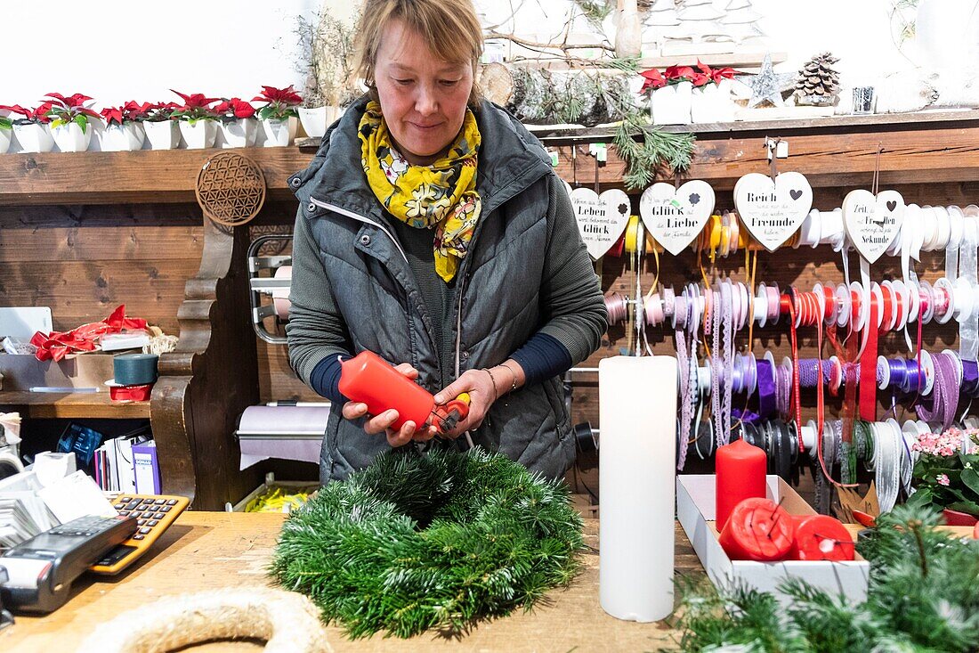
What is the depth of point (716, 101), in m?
2.117
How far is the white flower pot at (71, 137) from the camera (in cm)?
234.0
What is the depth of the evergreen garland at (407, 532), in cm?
81.5
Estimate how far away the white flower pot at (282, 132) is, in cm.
227.5
